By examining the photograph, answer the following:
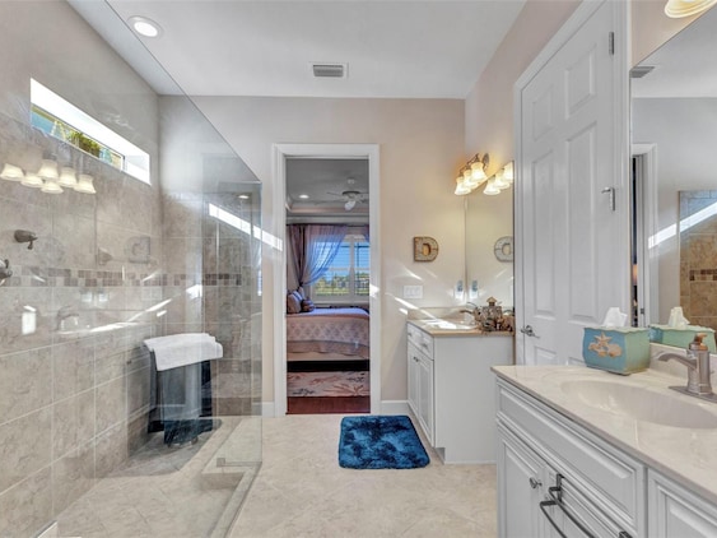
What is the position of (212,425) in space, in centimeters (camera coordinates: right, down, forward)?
(-92, 98, 218)

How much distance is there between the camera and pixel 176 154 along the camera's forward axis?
7.02ft

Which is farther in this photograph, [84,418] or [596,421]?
[84,418]

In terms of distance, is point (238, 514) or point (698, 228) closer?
point (698, 228)

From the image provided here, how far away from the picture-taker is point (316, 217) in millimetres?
7067

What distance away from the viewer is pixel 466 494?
194 cm

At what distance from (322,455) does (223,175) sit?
201cm

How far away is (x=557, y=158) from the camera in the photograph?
1.71 metres

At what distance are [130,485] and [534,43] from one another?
10.4 feet

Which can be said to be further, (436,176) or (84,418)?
(436,176)

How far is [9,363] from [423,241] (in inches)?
106

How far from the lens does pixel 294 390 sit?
12.1 ft

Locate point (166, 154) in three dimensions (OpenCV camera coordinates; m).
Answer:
(-1.17, -0.69, 2.10)

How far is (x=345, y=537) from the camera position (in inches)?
63.8

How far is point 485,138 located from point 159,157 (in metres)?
2.26

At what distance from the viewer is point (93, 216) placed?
170 cm

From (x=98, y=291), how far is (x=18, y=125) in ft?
2.52

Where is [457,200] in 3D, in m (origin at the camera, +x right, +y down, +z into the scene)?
(0.88, -0.61, 3.14)

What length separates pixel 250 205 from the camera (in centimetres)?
266

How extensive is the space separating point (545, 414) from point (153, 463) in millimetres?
1971

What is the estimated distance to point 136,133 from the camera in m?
1.98

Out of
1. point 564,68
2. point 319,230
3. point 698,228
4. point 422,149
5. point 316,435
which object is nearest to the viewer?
point 698,228

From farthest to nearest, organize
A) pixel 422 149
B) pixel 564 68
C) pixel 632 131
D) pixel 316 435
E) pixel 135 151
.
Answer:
pixel 422 149
pixel 316 435
pixel 135 151
pixel 564 68
pixel 632 131
